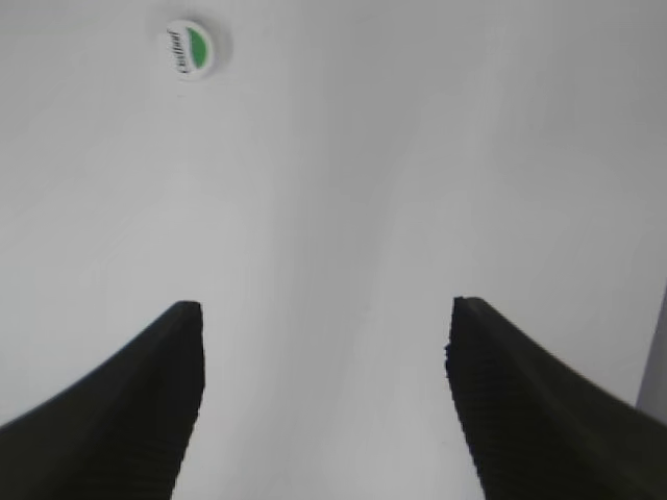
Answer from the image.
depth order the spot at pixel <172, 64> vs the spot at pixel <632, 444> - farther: spot at pixel <172, 64>
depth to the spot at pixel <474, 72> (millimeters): 307
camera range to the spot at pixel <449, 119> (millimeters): 313
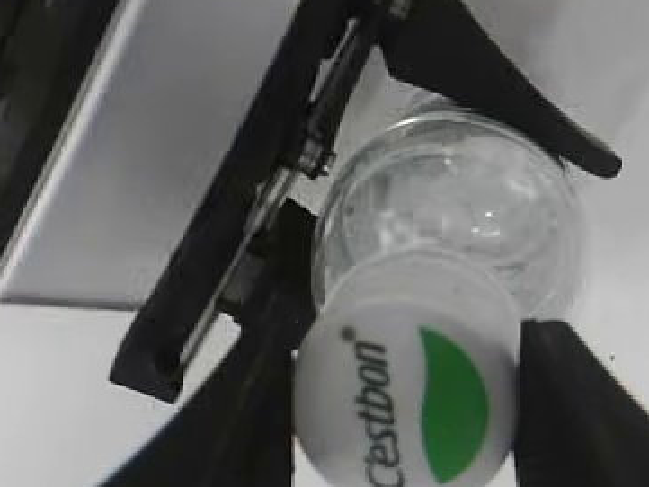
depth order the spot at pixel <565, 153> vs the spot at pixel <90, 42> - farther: spot at pixel <565, 153>
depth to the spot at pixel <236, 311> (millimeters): 230
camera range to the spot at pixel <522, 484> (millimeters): 117
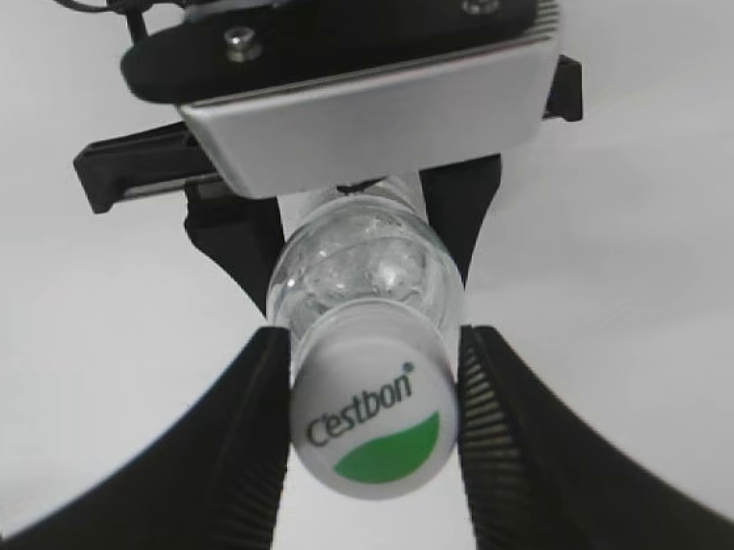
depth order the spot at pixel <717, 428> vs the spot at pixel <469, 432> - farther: spot at pixel <717, 428>
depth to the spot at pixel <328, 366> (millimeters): 113
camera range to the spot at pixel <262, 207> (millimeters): 204
